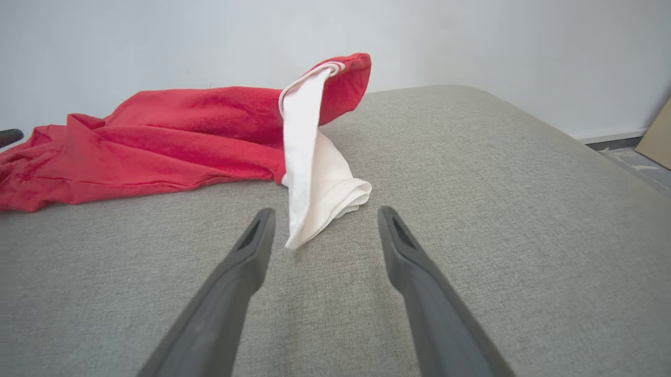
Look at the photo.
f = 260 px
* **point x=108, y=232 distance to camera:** 20.1 cm
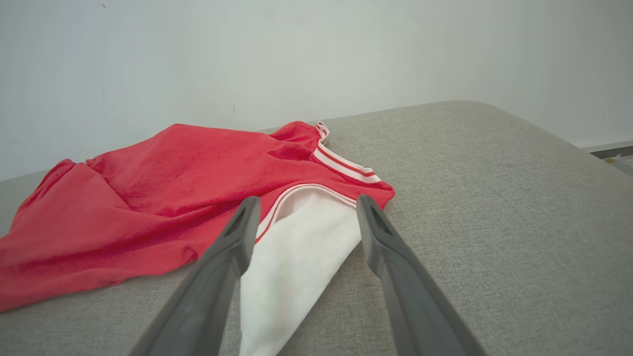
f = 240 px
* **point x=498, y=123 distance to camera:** 34.4 cm
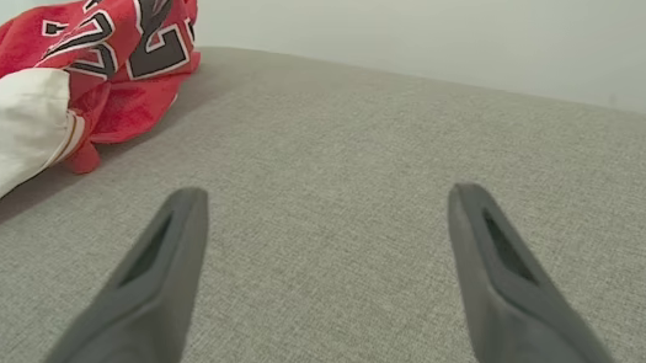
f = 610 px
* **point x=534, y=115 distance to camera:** 38.7 cm
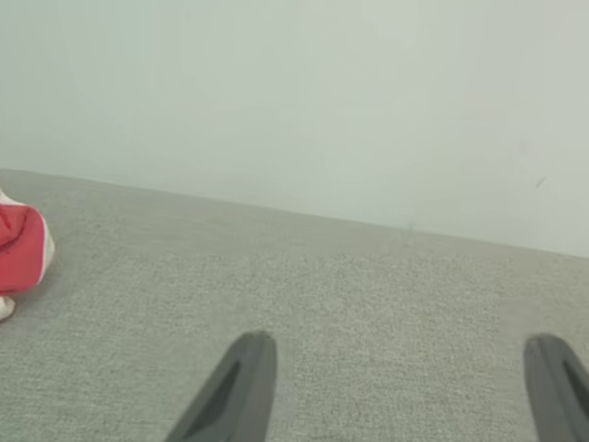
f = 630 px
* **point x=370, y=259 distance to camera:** 39.9 cm
